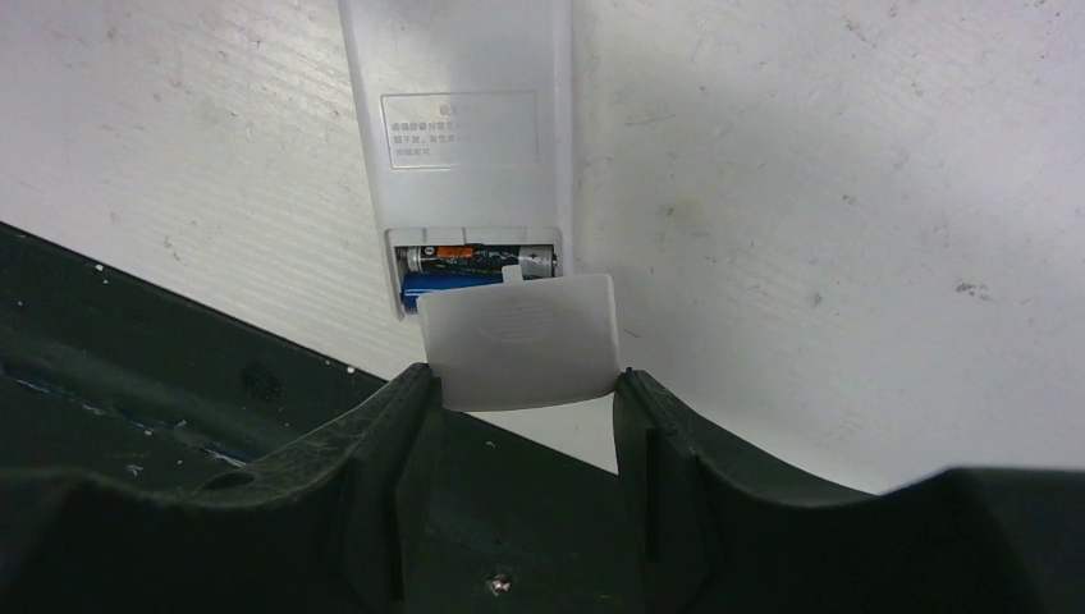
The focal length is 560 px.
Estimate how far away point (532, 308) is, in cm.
13.6
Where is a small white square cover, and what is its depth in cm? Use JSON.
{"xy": [517, 337], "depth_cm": 13.9}
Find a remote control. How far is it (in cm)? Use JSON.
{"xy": [458, 114], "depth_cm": 13.6}
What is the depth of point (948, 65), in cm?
14.0
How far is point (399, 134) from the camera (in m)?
0.139
